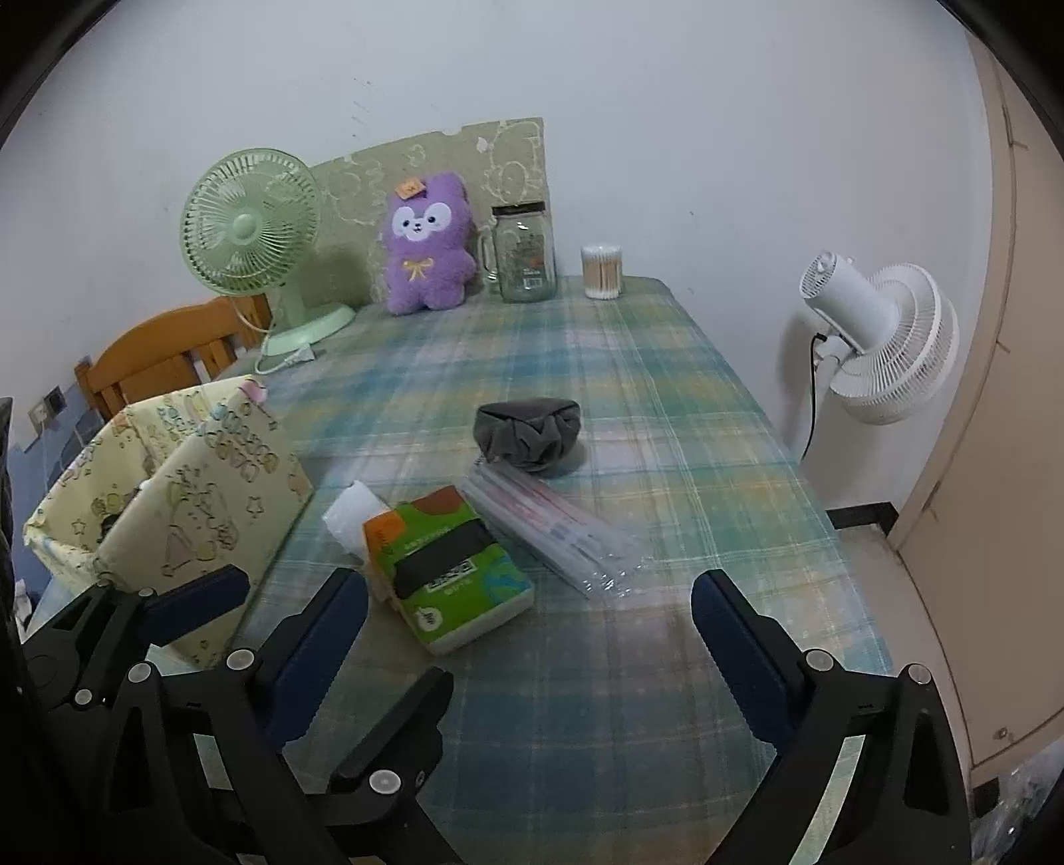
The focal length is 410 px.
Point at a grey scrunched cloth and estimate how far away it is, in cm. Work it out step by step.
Pixel: (530, 434)
Edges: (473, 434), (578, 434)
Size in the image = 578 - 473 = 105 px
Physical size ~ 5.7 cm
Depth = focal length * physical size / size in the image = 410 * 5.7 / 105 = 22.3 cm
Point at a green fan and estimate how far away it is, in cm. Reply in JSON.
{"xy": [249, 220], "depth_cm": 36.8}
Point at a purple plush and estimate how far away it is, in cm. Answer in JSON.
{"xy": [426, 229], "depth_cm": 50.2}
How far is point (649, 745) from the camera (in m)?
0.125
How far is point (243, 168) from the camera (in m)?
0.332
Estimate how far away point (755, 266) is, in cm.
57.4
